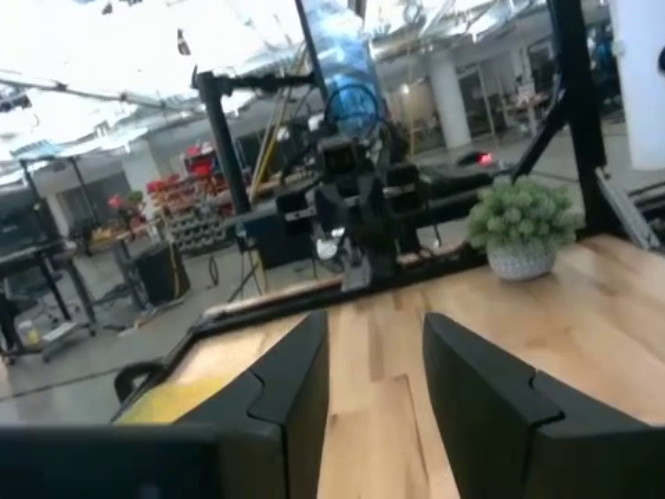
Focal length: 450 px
Which of pixel (179, 221) and pixel (387, 150) is at the front, depth-wise? Going with pixel (387, 150).
How far is pixel (419, 75) from me, looking through this camera? In centimeters, please. 365 centimetres or so.
Camera distance of pixel (401, 447)? In centimeters, please. I'd say 32 centimetres.
From this vantage point, how far off is pixel (107, 39)? In centimeters, please. 374 centimetres from the camera.
